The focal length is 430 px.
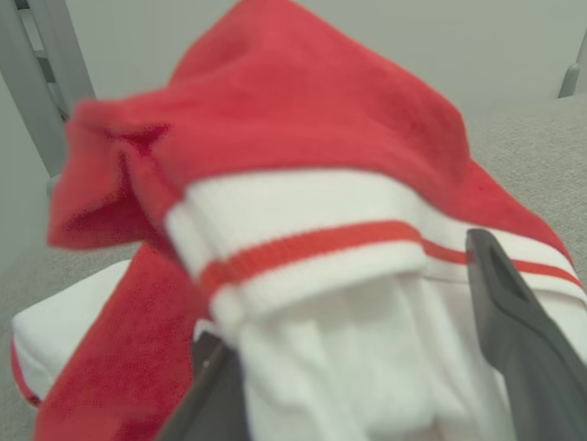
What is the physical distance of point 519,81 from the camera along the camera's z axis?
2.658ft

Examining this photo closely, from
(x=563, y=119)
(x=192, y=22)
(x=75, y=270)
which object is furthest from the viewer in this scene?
(x=192, y=22)

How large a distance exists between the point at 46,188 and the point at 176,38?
0.242 meters

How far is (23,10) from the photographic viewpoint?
1.547 feet

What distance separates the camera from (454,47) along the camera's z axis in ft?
2.285

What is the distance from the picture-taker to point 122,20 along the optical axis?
0.504m

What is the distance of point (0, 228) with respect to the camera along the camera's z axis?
58.5 cm

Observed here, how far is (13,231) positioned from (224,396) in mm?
617

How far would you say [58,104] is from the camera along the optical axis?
53.5cm

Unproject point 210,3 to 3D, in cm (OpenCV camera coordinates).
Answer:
(-9.7, -25.8, 52.5)

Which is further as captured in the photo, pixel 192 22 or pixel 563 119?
pixel 192 22

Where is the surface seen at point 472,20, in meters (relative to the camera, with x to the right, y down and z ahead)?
(0.307, -0.346, 0.679)

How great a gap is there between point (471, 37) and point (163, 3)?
0.504m

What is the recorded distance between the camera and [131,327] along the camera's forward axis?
5.25 inches

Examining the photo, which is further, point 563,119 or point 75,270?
point 563,119

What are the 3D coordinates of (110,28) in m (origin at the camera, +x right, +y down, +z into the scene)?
(-0.199, -0.212, 0.505)

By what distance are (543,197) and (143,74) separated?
18.57 inches

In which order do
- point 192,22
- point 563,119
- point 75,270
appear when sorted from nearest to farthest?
point 75,270 < point 563,119 < point 192,22

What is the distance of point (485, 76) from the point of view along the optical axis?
2.503 ft

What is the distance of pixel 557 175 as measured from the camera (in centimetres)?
28.8

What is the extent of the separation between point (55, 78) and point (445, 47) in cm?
56.5

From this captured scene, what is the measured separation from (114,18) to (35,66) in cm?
9.7
